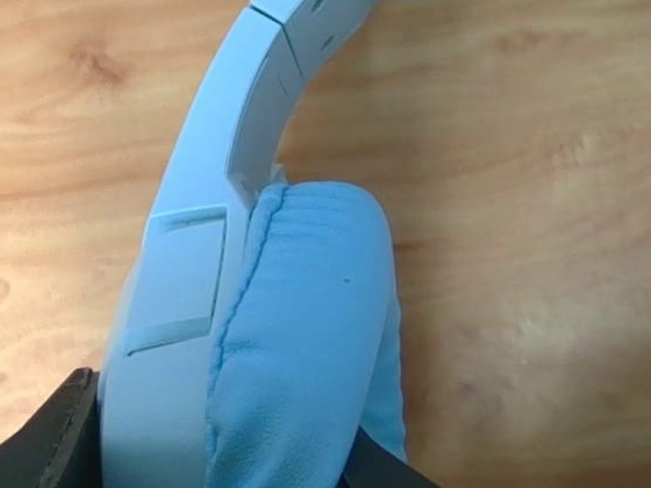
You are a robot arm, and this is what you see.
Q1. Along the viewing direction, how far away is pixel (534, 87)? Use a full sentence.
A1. Measured from the camera, pixel (534, 87) is 182 mm away.

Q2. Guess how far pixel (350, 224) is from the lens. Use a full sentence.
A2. The scene depth at pixel (350, 224) is 127 mm.

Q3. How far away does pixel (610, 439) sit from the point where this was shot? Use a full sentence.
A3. The picture puts pixel (610, 439) at a depth of 187 mm.

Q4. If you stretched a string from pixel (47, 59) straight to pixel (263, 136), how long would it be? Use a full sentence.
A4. Measured point to point, pixel (47, 59) and pixel (263, 136) are 85 mm apart.

